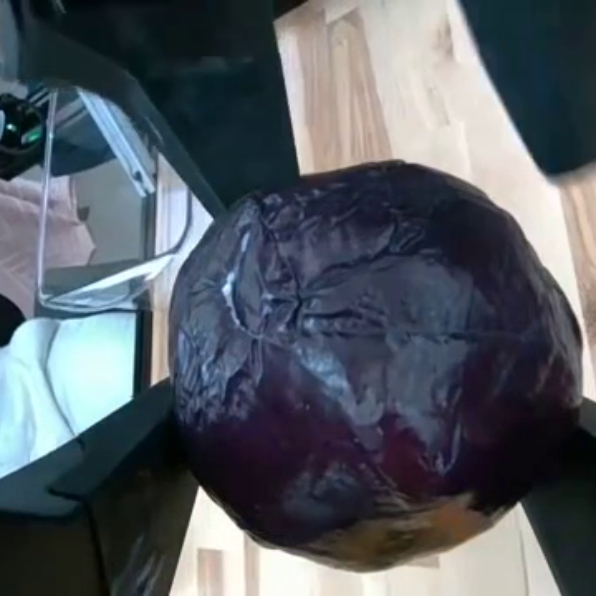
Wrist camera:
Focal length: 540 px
How wide does the hand have to open to take the dark purple round cabbage near <378, 340>?
The real width of the dark purple round cabbage near <378, 340> is roughly 5.8 centimetres.

